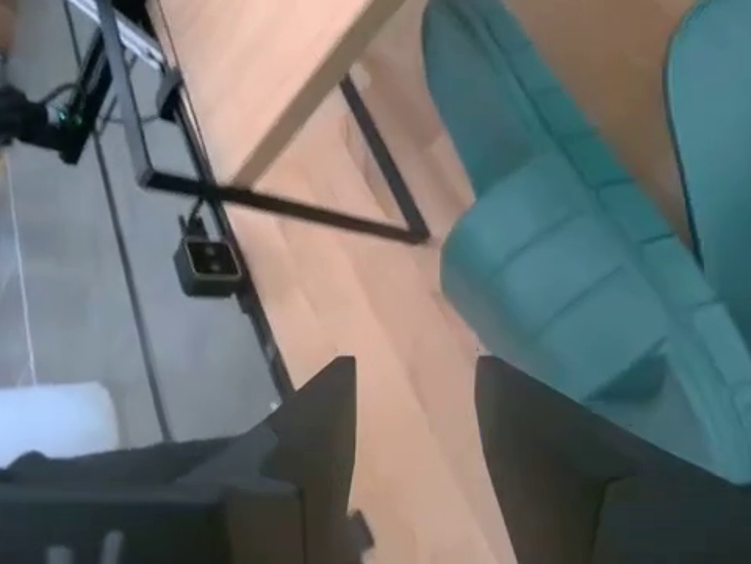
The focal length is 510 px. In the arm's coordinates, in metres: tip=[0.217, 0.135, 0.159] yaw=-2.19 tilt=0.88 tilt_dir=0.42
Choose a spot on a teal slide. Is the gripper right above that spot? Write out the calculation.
Teal slide: pixel (614, 298)
Where the gripper would land: (573, 355)
Offset right in the image ≈ 0.011 m
Offset up in the image ≈ 0.018 m
Image right, in the arm's axes = (cos(yaw), sin(yaw)) = (cos(-2.19), sin(-2.19)) = (-0.580, -0.814)
Image up, in the arm's axes = (-sin(yaw), cos(yaw)) = (0.814, -0.580)
Move = offset right * image right + offset up * image up = 0.011 * (-0.580, -0.814) + 0.018 * (0.814, -0.580) = (0.008, -0.019) m
Goal = tip + move = (0.217, 0.135) + (0.008, -0.019) = (0.225, 0.116) m
Length of the move = sqrt(0.008^2 + (-0.019)^2) = 0.021 m
Lined up (within 0.02 m)? 0.021 >= 0.02, so no
